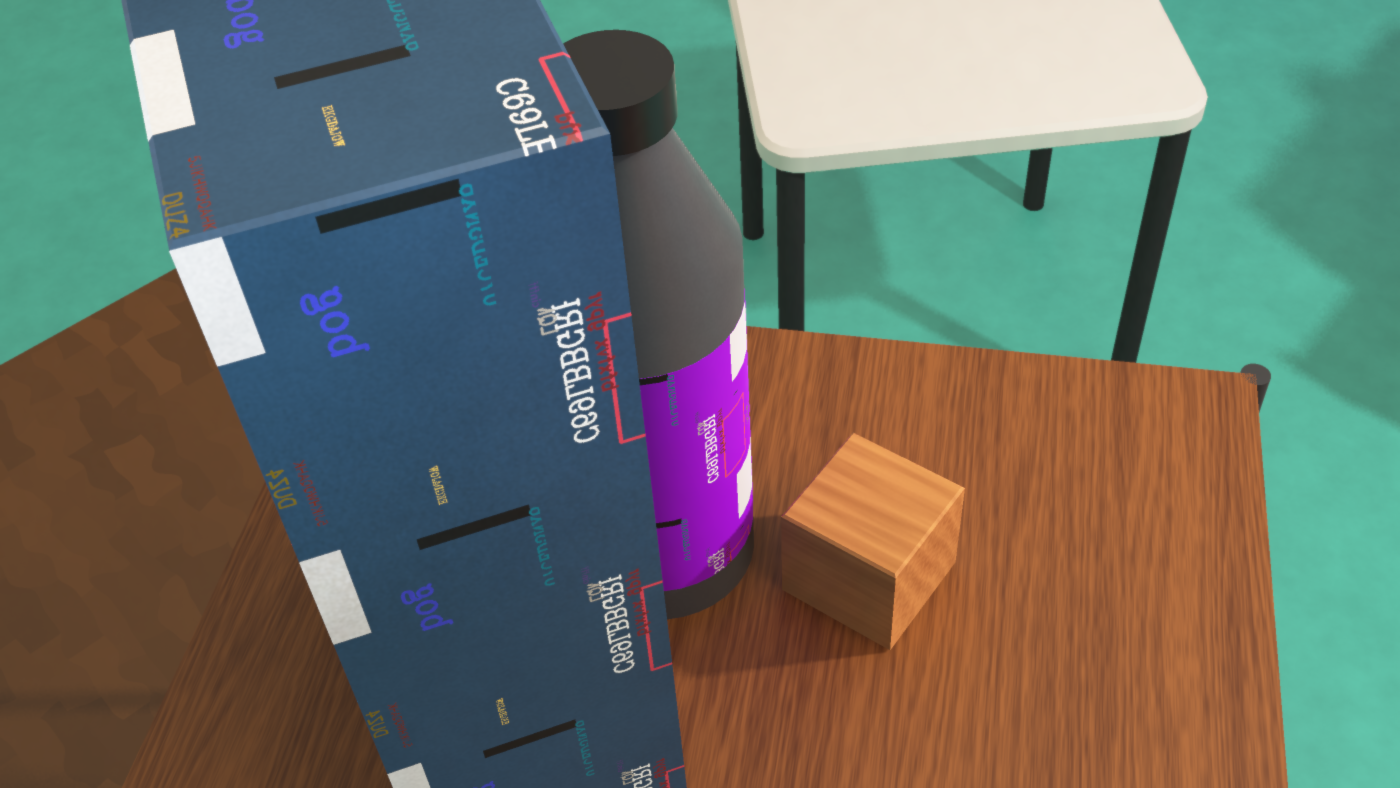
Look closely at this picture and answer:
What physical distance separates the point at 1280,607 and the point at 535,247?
1.579m

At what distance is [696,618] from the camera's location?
461 millimetres

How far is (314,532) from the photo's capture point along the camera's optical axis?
8.95 inches

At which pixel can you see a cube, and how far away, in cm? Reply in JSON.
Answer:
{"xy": [870, 539], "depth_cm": 43.0}

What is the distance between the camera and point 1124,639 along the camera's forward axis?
44.8cm

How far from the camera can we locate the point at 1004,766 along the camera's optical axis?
1.389ft

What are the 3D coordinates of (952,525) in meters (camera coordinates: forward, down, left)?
(0.448, 0.038, -0.074)

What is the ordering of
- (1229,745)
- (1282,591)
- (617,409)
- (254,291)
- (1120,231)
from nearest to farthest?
(254,291) < (617,409) < (1229,745) < (1282,591) < (1120,231)

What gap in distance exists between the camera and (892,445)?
50.2 cm

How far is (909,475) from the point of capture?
445 millimetres

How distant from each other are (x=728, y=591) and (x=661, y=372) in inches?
4.26

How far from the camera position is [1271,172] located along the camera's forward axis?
208.8 cm

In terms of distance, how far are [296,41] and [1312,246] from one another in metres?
1.976

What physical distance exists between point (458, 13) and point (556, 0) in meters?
2.316

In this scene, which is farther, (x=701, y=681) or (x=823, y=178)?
(x=823, y=178)

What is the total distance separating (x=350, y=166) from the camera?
0.627ft

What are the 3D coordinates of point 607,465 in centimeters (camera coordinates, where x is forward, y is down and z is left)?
(24.0, 1.1, 1.4)

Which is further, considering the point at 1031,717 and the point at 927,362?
the point at 927,362
